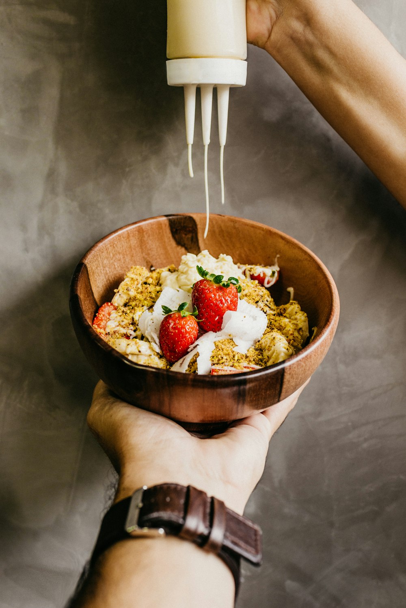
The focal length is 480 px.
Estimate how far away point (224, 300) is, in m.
0.32
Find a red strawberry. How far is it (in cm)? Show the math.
Location: (214, 298)
Endpoints: (209, 330), (217, 275)
Size in pixels = sqrt((217 - 209)**2 + (330 - 275)**2) = 56 px
True size ~ 3.8 cm
Depth = focal length * true size / size in pixels = 480 * 3.8 / 56 = 32.6 cm
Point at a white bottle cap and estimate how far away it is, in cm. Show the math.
Location: (206, 71)
Endpoints: (166, 71), (246, 71)
Size in pixels = 246 - 166 = 80 px
True size ~ 4.8 cm
Depth = focal length * true size / size in pixels = 480 * 4.8 / 80 = 28.8 cm
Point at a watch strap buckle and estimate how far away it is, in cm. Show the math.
Location: (135, 518)
Endpoints: (132, 494), (145, 537)
Size in pixels = sqrt((145 - 132)**2 + (537 - 494)**2) = 45 px
True size ~ 2.3 cm
Depth = focal length * true size / size in pixels = 480 * 2.3 / 45 = 24.5 cm
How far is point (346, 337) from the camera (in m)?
0.46
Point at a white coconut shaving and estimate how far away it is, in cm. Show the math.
Location: (232, 329)
Endpoints: (173, 370), (264, 313)
Size in pixels = sqrt((264 - 173)**2 + (370 - 313)**2) = 107 px
True size ~ 7.3 cm
Depth = focal length * true size / size in pixels = 480 * 7.3 / 107 = 32.7 cm
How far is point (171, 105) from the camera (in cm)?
37.4
